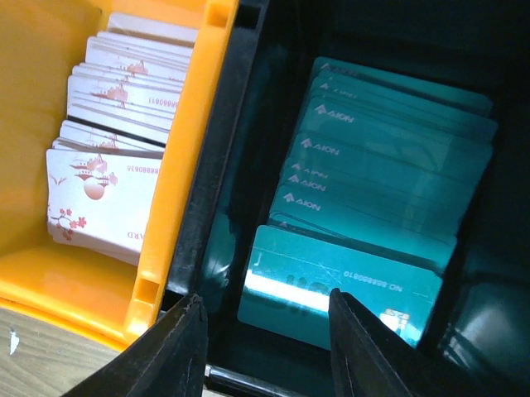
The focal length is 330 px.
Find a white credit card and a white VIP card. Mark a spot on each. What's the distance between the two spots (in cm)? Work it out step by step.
White credit card: pixel (126, 24), depth ≈ 17.3 cm
White VIP card: pixel (100, 193), depth ≈ 17.4 cm
Gap across the image ≈ 9.3 cm
Depth gap = 17.4 - 17.3 = 0.1 cm
Total distance = √(gap across the image² + depth gap²) = √(9.3² + 0.1²) = 9.3 cm
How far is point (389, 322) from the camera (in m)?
0.153
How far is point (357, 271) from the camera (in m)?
0.153
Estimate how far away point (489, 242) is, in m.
0.137
